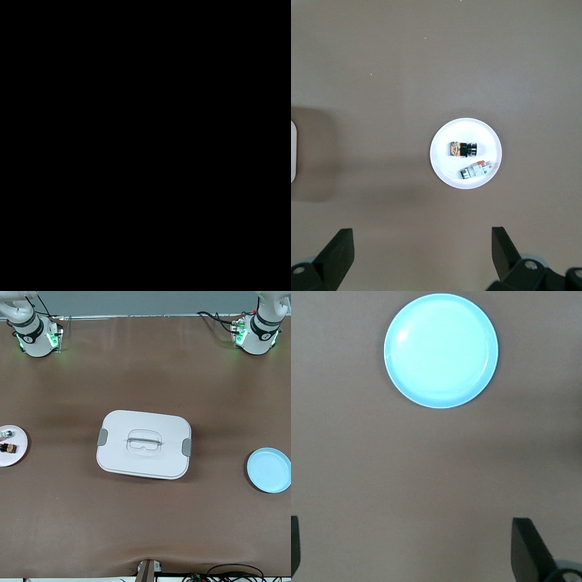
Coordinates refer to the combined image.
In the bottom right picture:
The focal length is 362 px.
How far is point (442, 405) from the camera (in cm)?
60.1
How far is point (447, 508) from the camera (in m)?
0.64
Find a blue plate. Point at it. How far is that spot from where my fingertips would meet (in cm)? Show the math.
Where the fingertips would meet: pixel (405, 538), depth ≈ 16.4 cm
Blue plate: pixel (440, 349), depth ≈ 59.8 cm
Forward = object depth - fingertip depth = 59.8 - 16.4 = 43.4 cm
Right of the fingertips ≈ 3.1 cm
Down from the fingertips ≈ -14.8 cm
Total distance = √(forward² + right² + down²) = √(43.4² + 3.1² + (-14.8)²) = 46.0 cm
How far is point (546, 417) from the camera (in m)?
0.62
